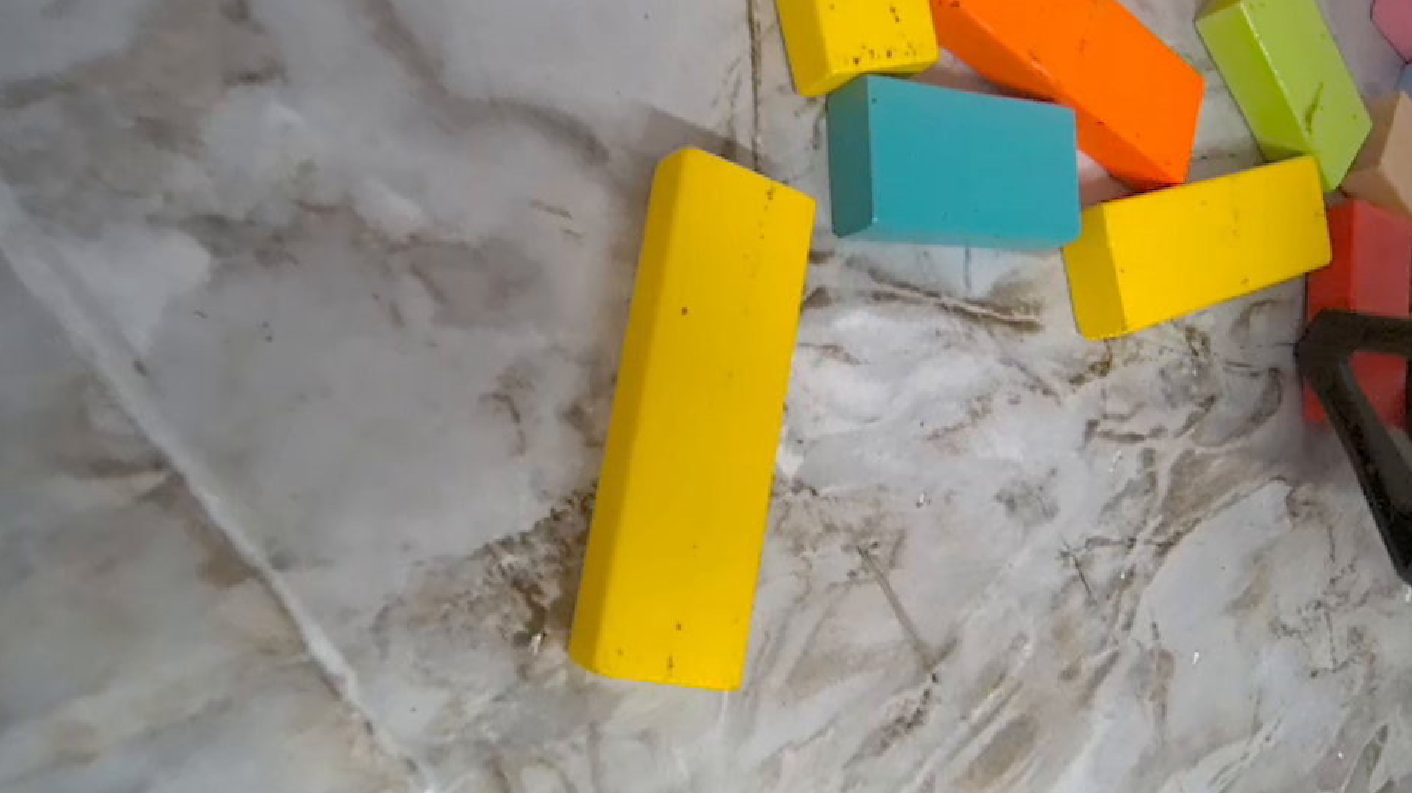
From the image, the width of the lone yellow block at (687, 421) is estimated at 3.3 centimeters.
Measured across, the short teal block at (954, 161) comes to 3.2 centimeters.
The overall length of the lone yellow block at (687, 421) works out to 9.1 centimeters.
